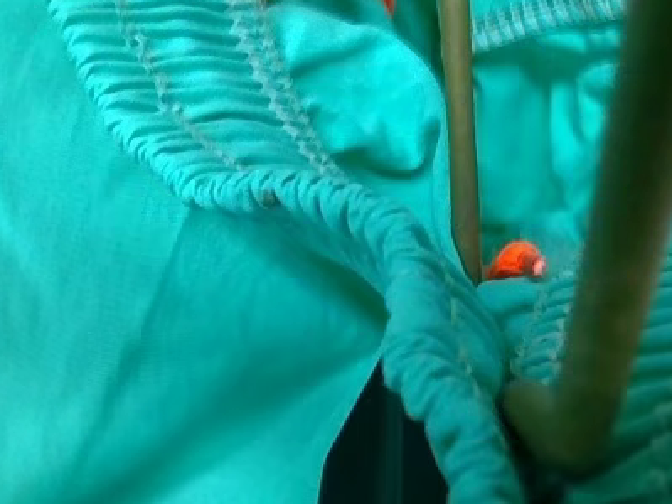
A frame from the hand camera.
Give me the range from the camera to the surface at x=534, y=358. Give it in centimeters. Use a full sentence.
The surface at x=534, y=358 lies at roughly 6.9cm from the camera.
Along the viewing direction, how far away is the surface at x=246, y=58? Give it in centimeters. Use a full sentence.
The camera sees the surface at x=246, y=58 at a depth of 9.9cm.
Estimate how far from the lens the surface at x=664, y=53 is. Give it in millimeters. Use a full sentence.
The surface at x=664, y=53 appears at a camera distance of 74mm.
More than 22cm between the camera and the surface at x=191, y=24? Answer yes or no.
No
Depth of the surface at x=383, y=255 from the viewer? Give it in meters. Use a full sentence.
The surface at x=383, y=255 has a depth from the camera of 0.069m.
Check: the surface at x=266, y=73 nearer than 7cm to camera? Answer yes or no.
No
